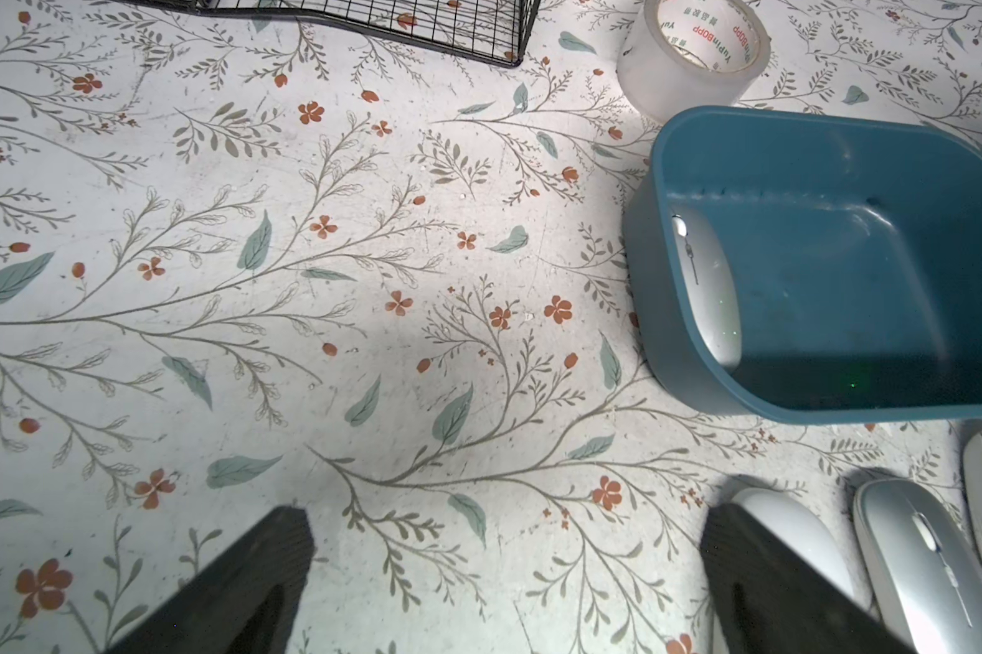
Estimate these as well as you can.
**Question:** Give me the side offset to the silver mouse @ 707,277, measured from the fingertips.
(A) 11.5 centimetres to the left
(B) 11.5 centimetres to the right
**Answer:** (B) 11.5 centimetres to the right

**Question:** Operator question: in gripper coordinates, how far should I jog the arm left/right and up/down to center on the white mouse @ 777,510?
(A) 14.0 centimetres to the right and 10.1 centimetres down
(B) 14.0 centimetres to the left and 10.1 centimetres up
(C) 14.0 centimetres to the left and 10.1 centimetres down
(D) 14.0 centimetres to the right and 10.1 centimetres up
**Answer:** (A) 14.0 centimetres to the right and 10.1 centimetres down

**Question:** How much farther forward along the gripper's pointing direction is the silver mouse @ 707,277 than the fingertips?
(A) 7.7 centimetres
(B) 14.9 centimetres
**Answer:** (B) 14.9 centimetres

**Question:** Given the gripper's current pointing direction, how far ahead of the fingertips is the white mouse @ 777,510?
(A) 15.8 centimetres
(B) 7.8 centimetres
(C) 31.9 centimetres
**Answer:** (B) 7.8 centimetres

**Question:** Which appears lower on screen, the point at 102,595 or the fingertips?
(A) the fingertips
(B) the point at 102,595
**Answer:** (B) the point at 102,595

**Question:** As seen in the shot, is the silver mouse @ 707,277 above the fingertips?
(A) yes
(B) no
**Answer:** (A) yes

